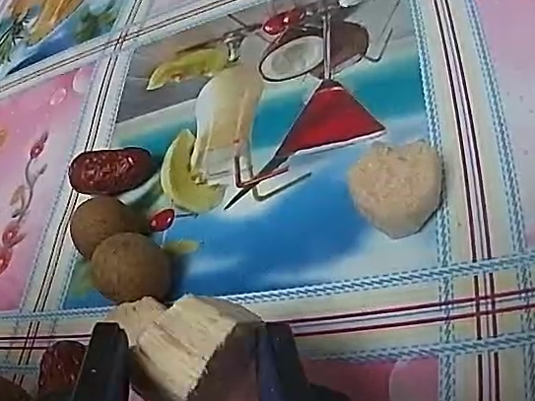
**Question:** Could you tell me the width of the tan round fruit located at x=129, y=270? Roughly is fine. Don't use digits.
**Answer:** Two centimetres

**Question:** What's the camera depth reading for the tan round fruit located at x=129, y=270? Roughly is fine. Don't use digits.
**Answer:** Seventeen centimetres

